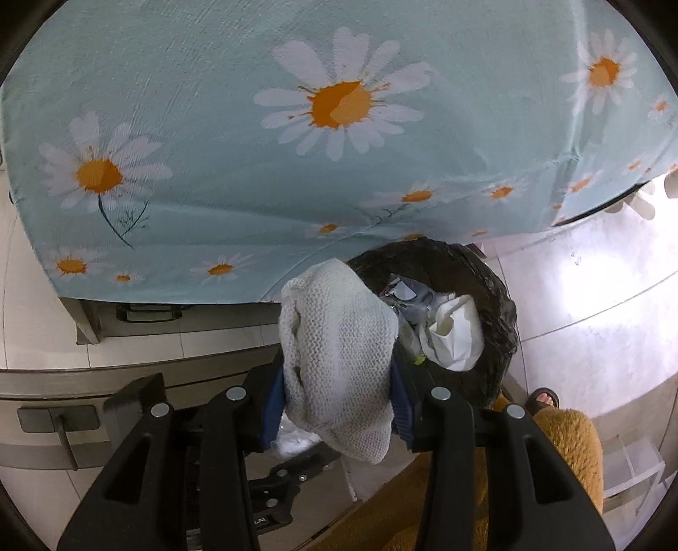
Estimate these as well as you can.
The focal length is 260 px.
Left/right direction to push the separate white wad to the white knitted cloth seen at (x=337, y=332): left.
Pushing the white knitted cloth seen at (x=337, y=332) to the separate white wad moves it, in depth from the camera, farther
